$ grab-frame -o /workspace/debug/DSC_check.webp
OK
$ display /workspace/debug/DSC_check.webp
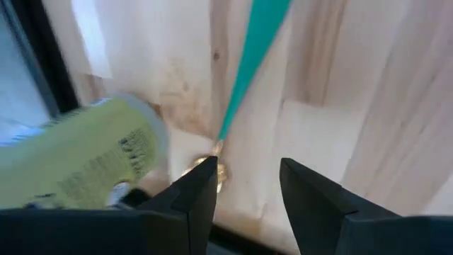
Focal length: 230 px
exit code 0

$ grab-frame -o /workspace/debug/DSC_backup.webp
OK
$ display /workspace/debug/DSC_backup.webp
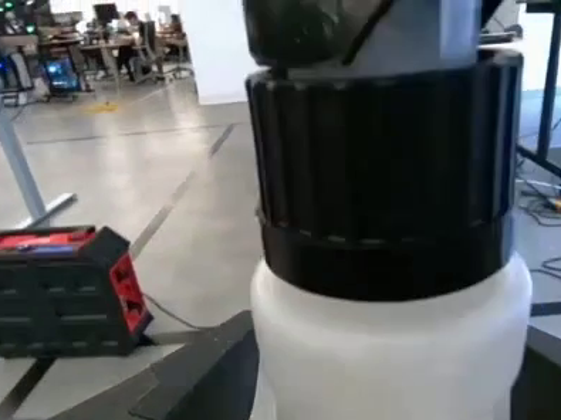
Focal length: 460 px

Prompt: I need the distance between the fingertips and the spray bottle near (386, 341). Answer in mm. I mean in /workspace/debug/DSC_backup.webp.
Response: 45 mm

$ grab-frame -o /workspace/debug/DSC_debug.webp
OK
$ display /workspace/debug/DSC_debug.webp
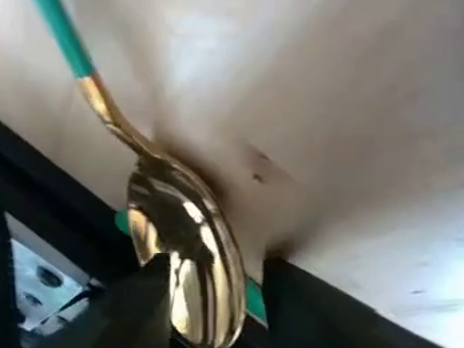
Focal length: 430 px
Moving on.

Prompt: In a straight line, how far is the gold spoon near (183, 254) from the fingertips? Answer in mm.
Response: 14 mm

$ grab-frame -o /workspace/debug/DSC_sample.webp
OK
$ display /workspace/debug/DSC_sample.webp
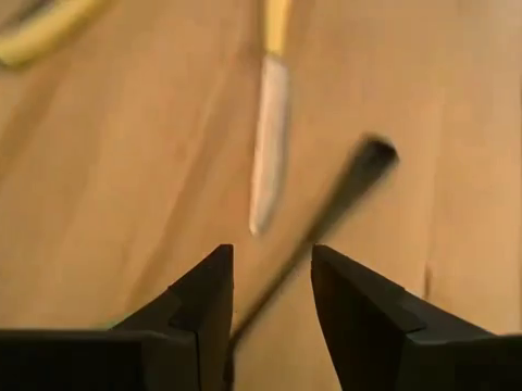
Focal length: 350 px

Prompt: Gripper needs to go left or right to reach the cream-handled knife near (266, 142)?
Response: Right

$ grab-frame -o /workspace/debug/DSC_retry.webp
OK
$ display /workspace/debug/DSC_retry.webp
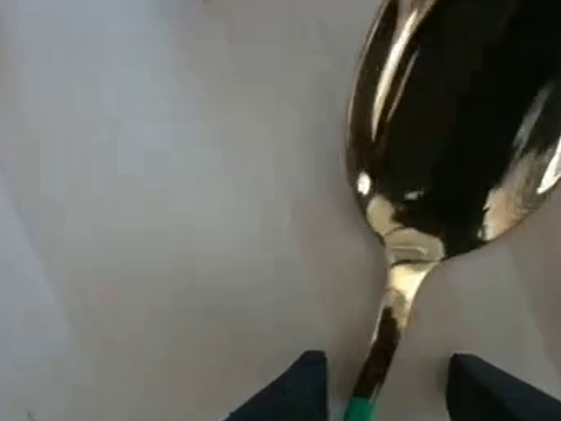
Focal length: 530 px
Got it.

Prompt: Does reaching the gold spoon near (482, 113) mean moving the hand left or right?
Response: Right

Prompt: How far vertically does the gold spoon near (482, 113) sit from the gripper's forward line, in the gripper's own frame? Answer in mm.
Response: Up 53 mm

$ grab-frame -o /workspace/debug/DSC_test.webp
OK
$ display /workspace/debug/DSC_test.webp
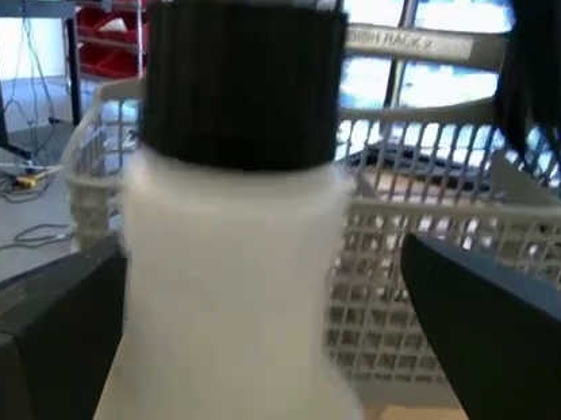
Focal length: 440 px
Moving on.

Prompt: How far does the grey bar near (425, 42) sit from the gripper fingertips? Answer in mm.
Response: 203 mm

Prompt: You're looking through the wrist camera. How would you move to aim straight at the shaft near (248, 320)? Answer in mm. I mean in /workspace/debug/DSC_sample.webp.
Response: Left 2 mm and down 60 mm

